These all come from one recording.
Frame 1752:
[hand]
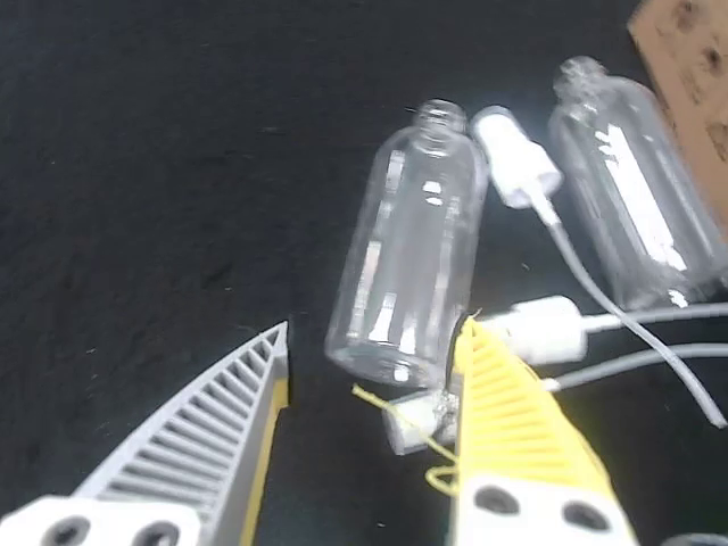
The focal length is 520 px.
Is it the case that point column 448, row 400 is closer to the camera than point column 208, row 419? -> No
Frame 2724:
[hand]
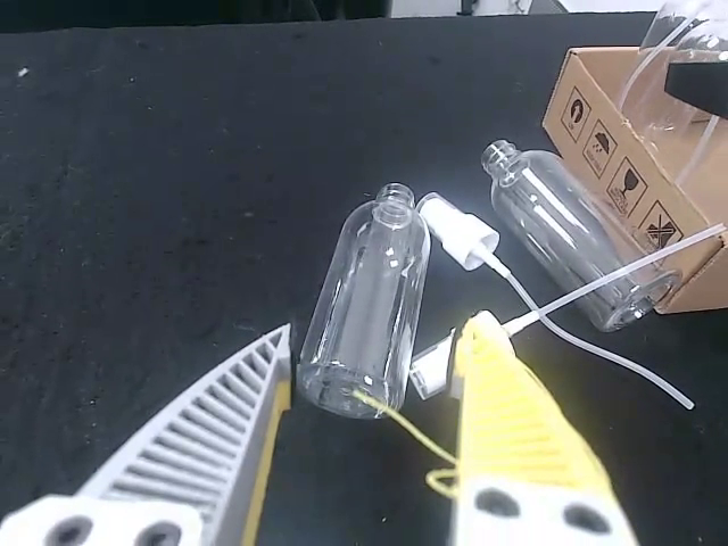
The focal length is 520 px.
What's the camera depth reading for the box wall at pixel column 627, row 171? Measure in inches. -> 10.8
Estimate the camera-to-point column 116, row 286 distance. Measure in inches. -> 10.5
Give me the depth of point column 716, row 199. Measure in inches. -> 12.8
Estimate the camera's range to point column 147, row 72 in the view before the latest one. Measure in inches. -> 10.1
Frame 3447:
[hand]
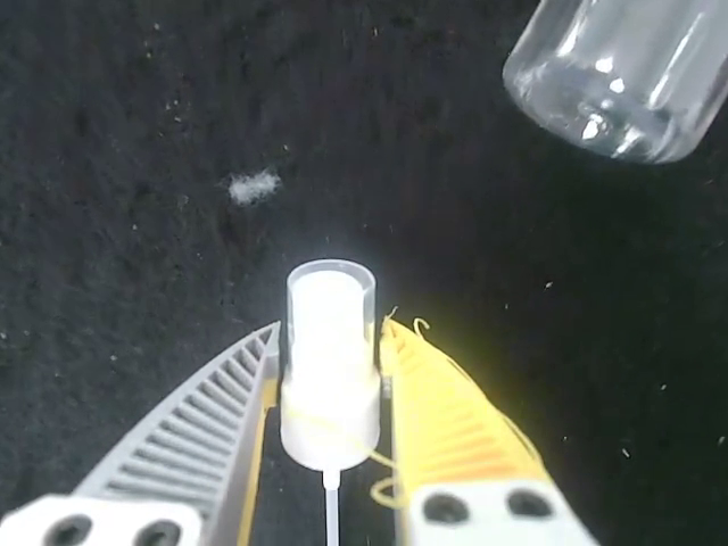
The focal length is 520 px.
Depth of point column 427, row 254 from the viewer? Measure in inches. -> 5.5
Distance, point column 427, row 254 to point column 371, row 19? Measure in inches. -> 2.5
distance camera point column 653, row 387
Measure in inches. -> 5.7
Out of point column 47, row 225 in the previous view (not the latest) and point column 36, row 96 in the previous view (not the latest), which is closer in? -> point column 47, row 225 in the previous view (not the latest)
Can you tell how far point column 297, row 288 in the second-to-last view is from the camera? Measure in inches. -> 10.5
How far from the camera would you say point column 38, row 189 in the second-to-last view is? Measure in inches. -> 12.4
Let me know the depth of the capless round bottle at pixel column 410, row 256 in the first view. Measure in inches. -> 7.2
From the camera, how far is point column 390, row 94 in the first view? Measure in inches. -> 10.1
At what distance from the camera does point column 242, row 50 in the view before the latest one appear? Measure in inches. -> 17.1
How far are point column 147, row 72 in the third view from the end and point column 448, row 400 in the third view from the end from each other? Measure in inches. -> 8.3
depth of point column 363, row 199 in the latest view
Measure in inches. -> 5.5
